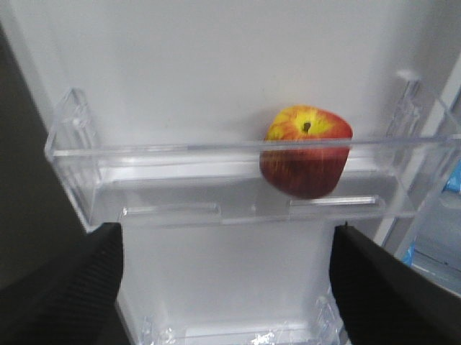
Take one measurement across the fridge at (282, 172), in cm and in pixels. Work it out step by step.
Physical size ≈ 27.9 cm
Edges: (56, 172), (451, 172)
Size in the image = 451 − 56 = 395 px
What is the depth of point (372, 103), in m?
0.321
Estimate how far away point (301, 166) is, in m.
0.279
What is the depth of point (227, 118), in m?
0.319
